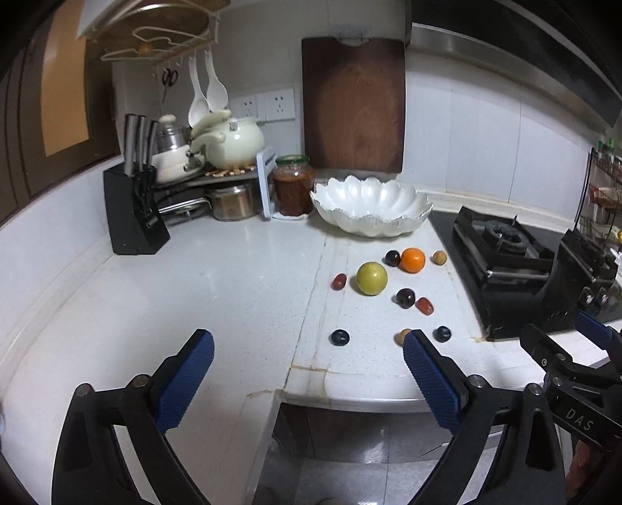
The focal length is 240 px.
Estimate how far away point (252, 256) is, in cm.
45.4
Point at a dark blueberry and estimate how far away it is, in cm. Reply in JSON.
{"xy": [404, 297], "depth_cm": 31.2}
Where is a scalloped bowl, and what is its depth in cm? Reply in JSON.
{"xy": [370, 207], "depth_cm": 60.0}
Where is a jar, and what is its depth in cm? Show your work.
Position in the image: (292, 176)
Opposite edges: (274, 185), (314, 185)
Span in pixels = 314 − 274 = 40 px
Physical span ≈ 9.6 cm
Distance = focal length × physical span ÷ span in pixels = 240 × 9.6 ÷ 40 = 57.6 cm
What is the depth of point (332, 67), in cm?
45.2
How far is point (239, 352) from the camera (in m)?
0.274
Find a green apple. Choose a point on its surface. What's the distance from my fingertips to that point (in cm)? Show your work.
Where the fingertips would meet: pixel (307, 326), depth ≈ 13.1 cm
Green apple: pixel (372, 277), depth ≈ 32.8 cm
Forward = object depth − fingertip depth = 32.8 − 13.1 = 19.7 cm
Right of the fingertips ≈ 9.1 cm
Down from the fingertips ≈ -1.5 cm
Distance = √(forward² + right² + down²) = √(19.7² + 9.1² + (-1.5)²) = 21.8 cm
